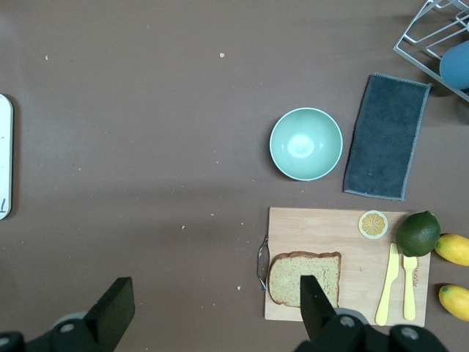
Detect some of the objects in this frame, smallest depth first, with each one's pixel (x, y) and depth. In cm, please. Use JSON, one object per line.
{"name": "yellow lemon", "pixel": [454, 248], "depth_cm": 53.0}
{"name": "white dish rack", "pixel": [439, 26], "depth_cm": 53.6}
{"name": "dark blue cloth", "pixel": [388, 121], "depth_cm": 54.9}
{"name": "teal bowl", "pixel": [306, 144], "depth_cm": 55.1}
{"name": "bread slice", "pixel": [286, 270], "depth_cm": 55.3}
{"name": "yellow fork", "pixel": [410, 264], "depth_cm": 55.7}
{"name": "lemon slice", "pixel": [373, 224], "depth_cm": 56.0}
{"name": "white plastic object", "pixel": [6, 108], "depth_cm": 56.6}
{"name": "wooden cutting board", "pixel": [364, 261], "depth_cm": 56.7}
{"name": "yellow knife", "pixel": [381, 317], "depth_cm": 57.0}

